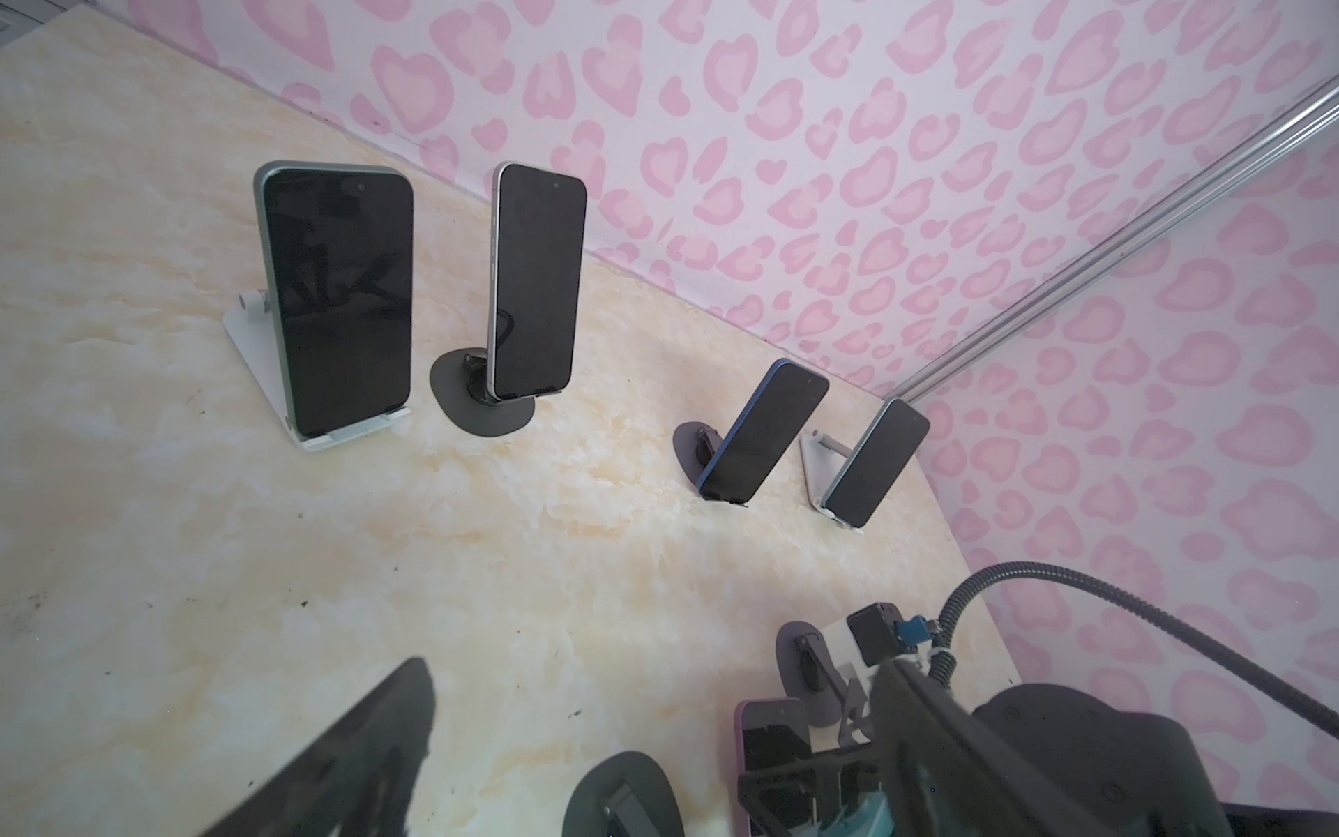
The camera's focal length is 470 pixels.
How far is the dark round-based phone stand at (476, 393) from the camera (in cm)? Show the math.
Physical span ≈ 8.2 cm
Endpoints: (440, 357), (514, 431)
Span in pixels = √((514 - 440)² + (431 - 357)²) = 105 px
Depth = focal length × physical span / span in pixels = 470 × 8.2 / 105 = 36.7 cm
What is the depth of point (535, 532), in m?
0.353
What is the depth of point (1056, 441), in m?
0.726
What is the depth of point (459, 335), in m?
0.408
